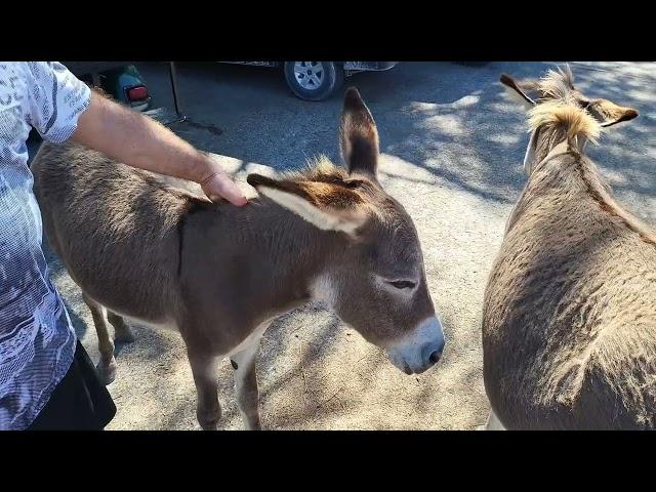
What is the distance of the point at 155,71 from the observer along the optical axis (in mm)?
9086

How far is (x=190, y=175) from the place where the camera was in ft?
6.86

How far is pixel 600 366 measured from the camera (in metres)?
1.70

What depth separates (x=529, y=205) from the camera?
2.76m

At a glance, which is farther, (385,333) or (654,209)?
(654,209)

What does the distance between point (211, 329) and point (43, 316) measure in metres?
0.86

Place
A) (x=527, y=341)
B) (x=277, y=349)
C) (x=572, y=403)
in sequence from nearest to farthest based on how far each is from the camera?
(x=572, y=403) < (x=527, y=341) < (x=277, y=349)

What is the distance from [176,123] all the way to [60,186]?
174 inches

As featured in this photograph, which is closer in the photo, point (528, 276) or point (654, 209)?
point (528, 276)

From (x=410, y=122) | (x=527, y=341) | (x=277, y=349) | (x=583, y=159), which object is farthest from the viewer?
(x=410, y=122)

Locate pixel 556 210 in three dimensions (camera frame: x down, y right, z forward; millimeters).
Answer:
(-171, 1105, 2531)

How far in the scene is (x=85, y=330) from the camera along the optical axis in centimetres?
388

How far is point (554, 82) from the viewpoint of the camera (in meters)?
3.15

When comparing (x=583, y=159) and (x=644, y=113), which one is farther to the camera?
(x=644, y=113)

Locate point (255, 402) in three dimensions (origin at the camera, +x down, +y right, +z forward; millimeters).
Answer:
(898, -415, 3000)

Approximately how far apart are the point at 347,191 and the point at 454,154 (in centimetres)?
467

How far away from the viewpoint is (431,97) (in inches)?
317

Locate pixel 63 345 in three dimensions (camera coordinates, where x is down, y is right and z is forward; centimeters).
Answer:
(32, -84, 166)

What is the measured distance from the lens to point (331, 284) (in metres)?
2.19

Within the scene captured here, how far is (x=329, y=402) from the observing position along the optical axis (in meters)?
3.33

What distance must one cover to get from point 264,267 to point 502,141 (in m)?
5.31

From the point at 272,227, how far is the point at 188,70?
7.82 meters

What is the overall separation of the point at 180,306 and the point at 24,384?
0.91 metres
